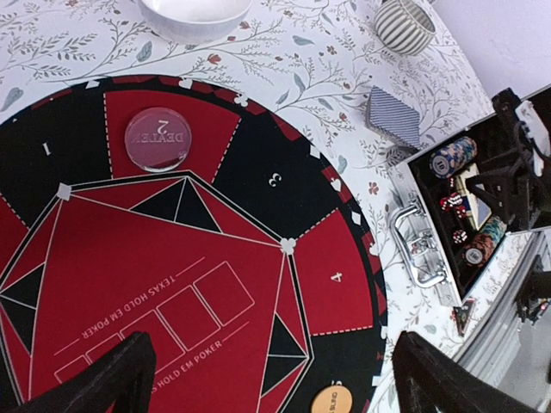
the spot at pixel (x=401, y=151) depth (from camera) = 14.4 inches
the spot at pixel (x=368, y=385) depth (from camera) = 10.5 inches
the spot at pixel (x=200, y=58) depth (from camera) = 11.1 inches
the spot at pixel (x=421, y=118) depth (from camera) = 16.0 inches
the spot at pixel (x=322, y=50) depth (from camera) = 14.0 inches
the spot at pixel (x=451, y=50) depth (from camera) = 21.4 inches
